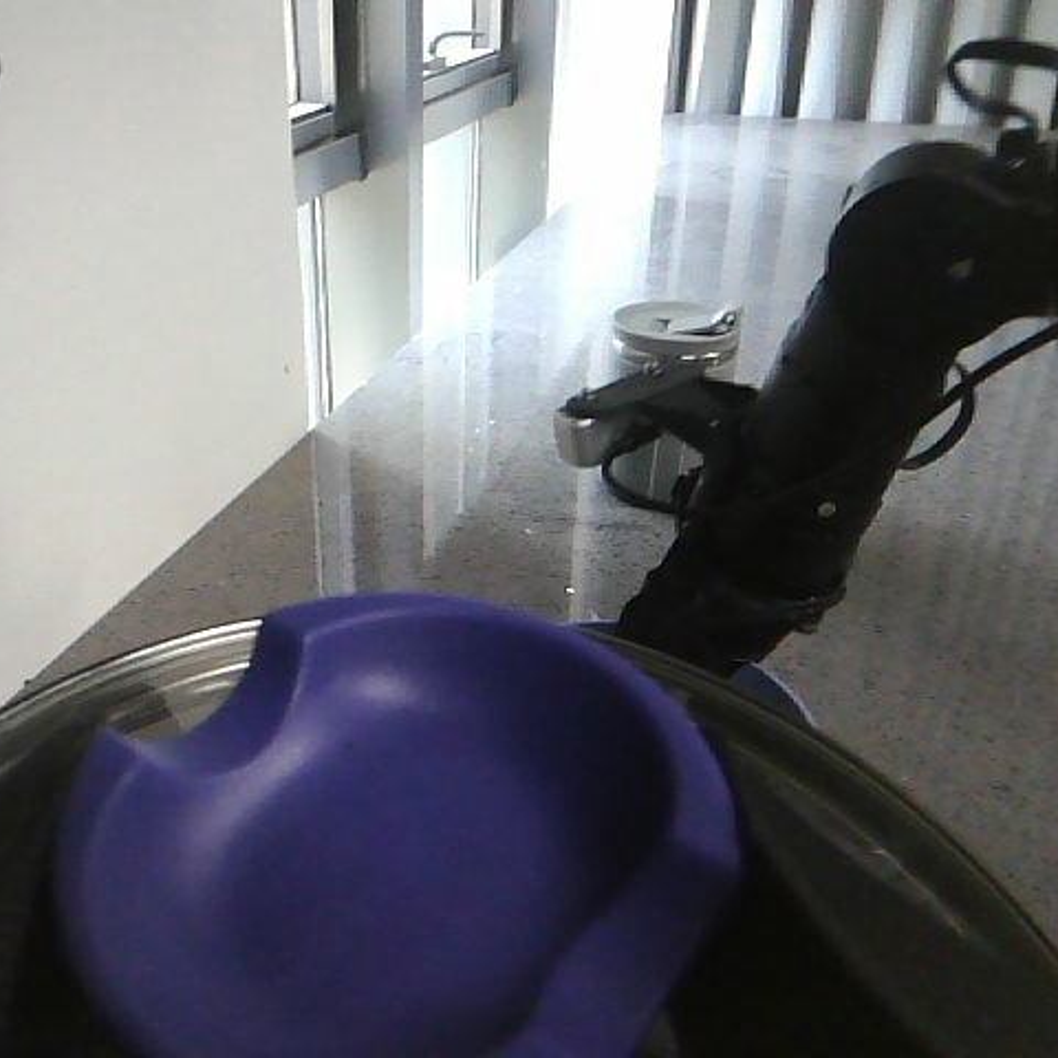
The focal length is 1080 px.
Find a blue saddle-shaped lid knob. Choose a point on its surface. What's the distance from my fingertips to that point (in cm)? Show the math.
Where the fingertips would meet: pixel (385, 793), depth: about 11.6 cm
Blue saddle-shaped lid knob: pixel (444, 836), depth: about 9.1 cm
Ahead = object depth - fingertip depth = 9.1 - 11.6 = -2.5 cm
Right of the fingertips: about 0.5 cm
Down from the fingertips: about -0.4 cm
Distance = sqrt(ahead^2 + right^2 + down^2) = sqrt((-2.5)^2 + 0.5^2 + (-0.4)^2) = 2.6 cm
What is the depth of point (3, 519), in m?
0.54
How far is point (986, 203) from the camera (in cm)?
34.0
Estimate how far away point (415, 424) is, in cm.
89.1
